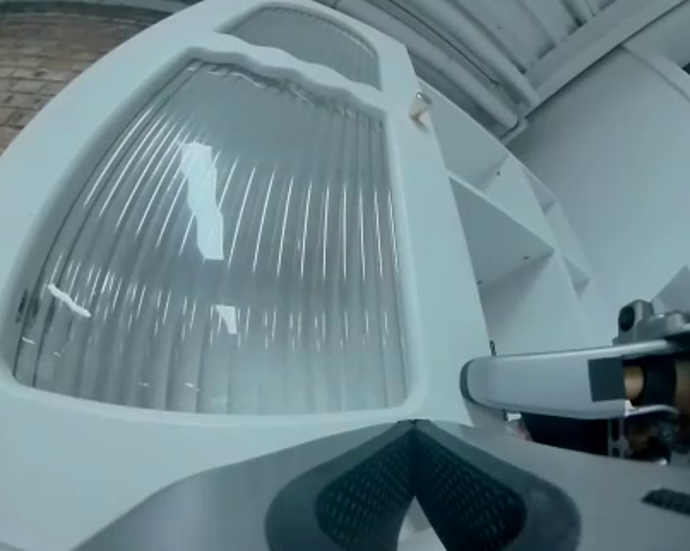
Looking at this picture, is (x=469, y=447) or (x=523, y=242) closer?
(x=469, y=447)

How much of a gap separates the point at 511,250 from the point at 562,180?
3.076ft

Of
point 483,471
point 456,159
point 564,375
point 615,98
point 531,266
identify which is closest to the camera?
point 483,471

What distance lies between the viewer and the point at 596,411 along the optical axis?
0.223 ft

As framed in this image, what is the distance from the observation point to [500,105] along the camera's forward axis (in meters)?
0.950

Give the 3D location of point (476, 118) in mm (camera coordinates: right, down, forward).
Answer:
(604, -791, 1060)

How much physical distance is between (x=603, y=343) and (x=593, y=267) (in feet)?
1.537

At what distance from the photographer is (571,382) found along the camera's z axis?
7.9 centimetres

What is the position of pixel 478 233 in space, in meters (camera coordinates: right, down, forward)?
(0.220, -0.074, 0.391)

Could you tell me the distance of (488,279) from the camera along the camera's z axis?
53.1cm

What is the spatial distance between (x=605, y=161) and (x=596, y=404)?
1320 millimetres

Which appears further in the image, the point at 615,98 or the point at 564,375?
the point at 615,98

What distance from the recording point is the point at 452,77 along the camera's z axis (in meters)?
0.883

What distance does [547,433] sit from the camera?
0.107 meters

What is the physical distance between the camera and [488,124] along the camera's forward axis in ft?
3.492

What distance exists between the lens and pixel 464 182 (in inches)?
12.41

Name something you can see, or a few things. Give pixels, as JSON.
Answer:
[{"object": "glass pane", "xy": [216, 271]}]

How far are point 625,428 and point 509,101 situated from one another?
140.7 centimetres
